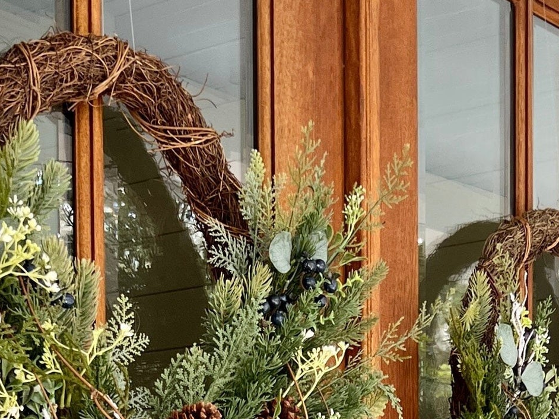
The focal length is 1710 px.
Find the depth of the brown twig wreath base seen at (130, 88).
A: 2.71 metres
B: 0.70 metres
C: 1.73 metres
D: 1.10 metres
C
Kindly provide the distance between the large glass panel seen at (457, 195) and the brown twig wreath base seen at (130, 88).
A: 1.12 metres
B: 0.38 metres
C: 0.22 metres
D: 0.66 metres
D
